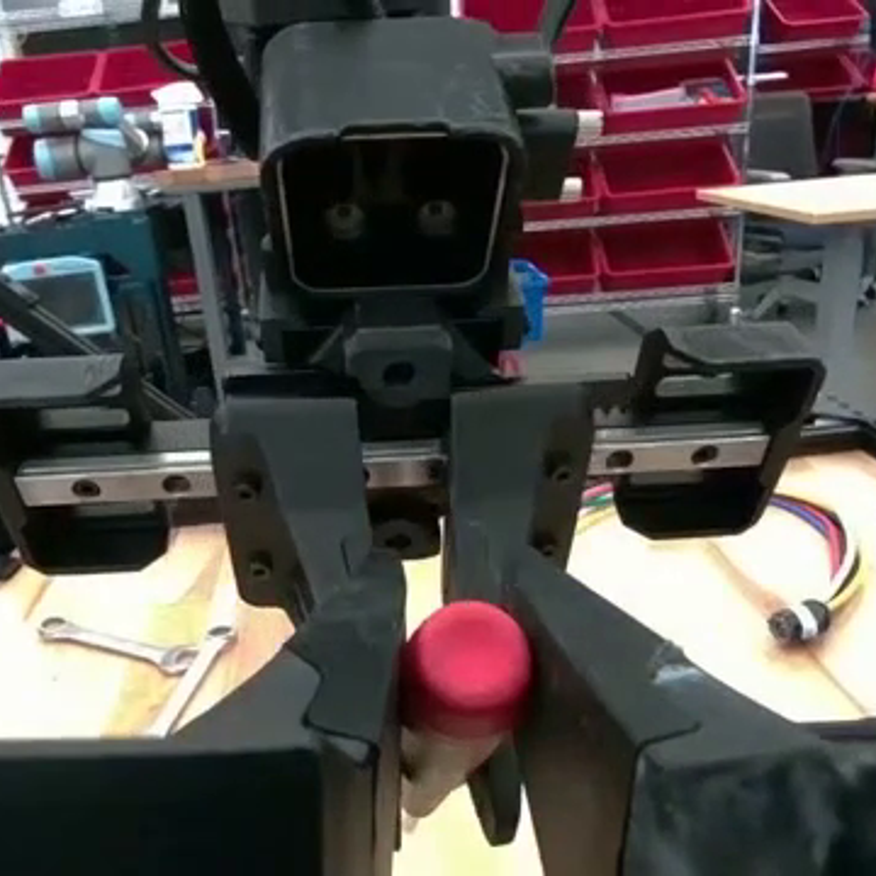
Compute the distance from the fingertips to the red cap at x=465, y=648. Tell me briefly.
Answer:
It's 1.0 in.
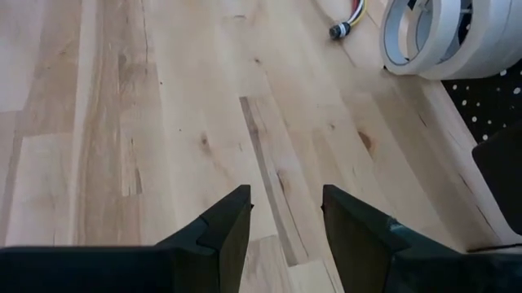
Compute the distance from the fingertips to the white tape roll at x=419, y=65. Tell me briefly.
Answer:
It's 10.2 in.
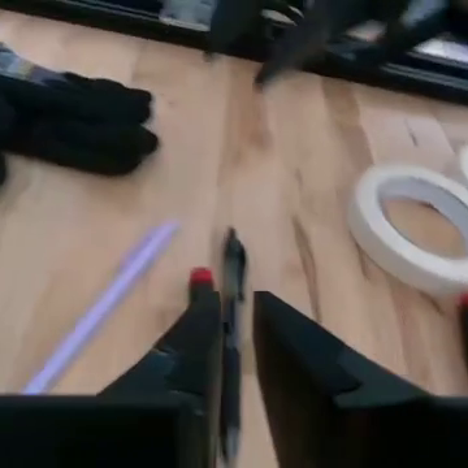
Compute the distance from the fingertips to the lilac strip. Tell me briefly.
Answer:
It's 6.3 in.
